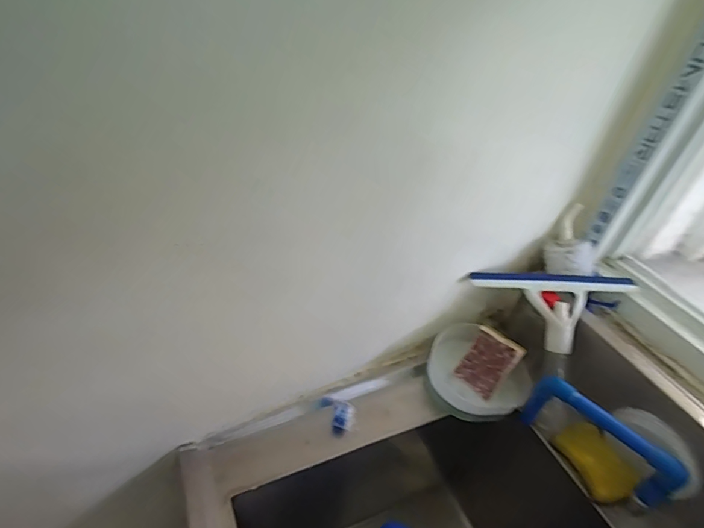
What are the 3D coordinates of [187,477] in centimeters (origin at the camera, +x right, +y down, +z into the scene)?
(-22.4, 28.7, 53.7)

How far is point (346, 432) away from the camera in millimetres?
624

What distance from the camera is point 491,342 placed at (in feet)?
2.145

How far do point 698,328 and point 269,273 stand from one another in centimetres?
60.0

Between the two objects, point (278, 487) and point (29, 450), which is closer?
point (29, 450)

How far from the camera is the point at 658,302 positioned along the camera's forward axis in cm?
64.0

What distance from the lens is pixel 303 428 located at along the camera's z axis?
606 millimetres

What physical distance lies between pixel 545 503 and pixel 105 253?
0.903 m

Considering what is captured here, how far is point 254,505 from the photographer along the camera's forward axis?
31.07 inches

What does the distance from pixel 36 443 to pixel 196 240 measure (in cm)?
29.0

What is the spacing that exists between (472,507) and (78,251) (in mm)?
901

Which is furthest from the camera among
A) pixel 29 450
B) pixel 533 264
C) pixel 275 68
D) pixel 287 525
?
pixel 287 525

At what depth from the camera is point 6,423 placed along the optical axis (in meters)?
0.379

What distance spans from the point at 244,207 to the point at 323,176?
115mm

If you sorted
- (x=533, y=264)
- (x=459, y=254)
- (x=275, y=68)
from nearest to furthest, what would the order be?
(x=275, y=68) < (x=459, y=254) < (x=533, y=264)

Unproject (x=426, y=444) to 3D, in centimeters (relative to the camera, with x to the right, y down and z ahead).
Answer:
(15.4, 38.4, 88.8)

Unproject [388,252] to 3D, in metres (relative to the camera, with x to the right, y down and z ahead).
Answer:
(0.048, -0.017, 0.576)

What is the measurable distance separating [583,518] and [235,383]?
2.330 feet

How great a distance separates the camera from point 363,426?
2.048ft

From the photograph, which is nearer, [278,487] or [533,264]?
[533,264]

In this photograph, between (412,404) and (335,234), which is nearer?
(335,234)

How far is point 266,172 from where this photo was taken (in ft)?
1.305

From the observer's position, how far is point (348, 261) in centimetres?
54.2
